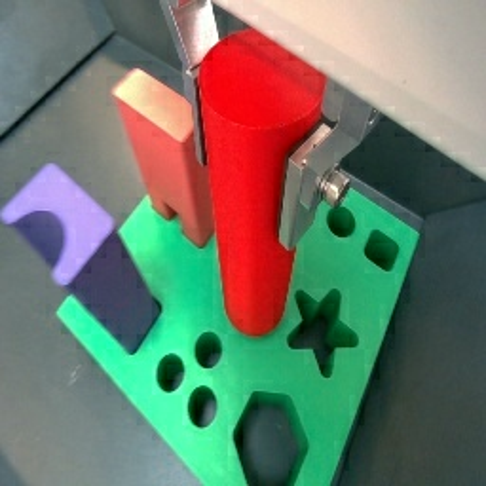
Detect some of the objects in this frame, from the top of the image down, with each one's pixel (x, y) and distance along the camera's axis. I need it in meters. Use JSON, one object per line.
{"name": "orange block", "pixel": [158, 122], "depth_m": 0.187}
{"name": "purple block", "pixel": [65, 224], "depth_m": 0.161}
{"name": "green shape board", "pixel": [194, 376], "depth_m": 0.226}

